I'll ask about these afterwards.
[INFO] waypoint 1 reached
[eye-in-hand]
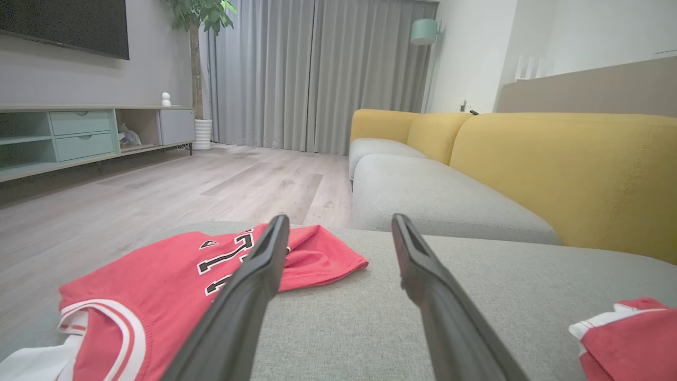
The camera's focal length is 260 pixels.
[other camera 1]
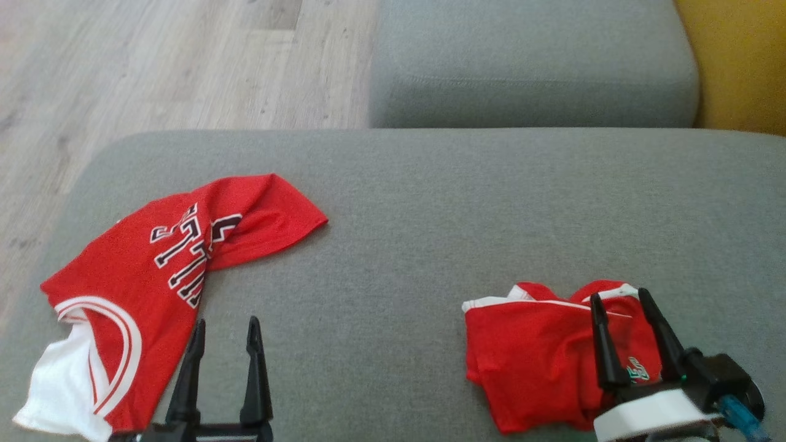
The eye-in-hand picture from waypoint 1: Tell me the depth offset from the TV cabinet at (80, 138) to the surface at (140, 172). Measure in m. 0.46 m
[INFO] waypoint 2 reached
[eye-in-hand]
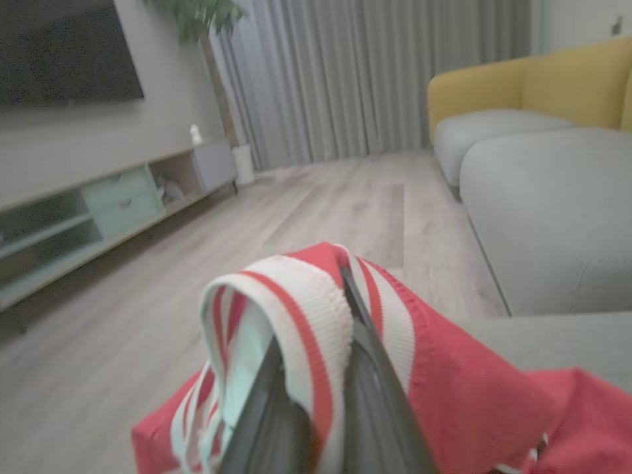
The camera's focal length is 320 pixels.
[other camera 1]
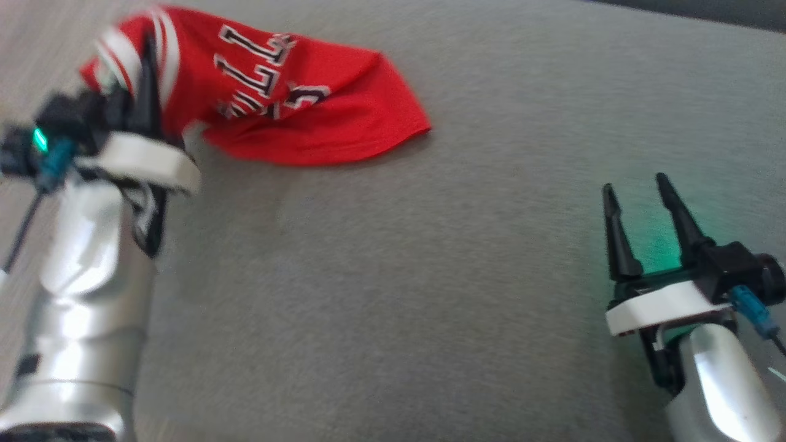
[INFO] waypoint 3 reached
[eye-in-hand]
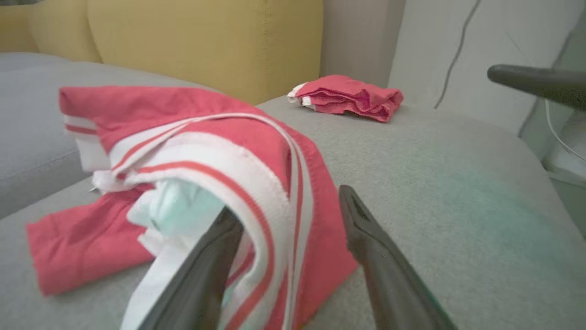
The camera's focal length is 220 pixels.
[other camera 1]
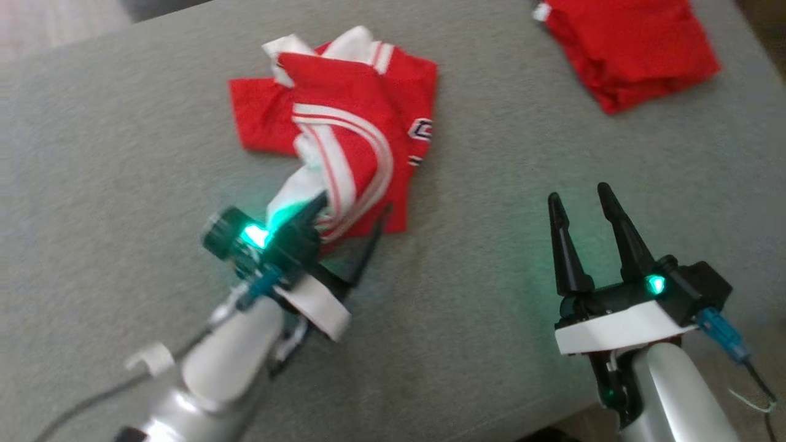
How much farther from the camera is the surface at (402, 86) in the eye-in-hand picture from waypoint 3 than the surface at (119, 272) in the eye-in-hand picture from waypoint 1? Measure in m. 0.64 m
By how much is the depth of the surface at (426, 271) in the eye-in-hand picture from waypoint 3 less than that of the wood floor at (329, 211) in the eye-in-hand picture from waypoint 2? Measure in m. 1.87 m
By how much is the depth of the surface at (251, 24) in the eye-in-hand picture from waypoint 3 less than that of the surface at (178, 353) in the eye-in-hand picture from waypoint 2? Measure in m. 0.46 m
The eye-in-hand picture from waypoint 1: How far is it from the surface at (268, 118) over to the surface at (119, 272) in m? 3.73 m
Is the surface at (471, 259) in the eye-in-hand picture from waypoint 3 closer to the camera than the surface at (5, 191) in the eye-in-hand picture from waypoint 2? Yep
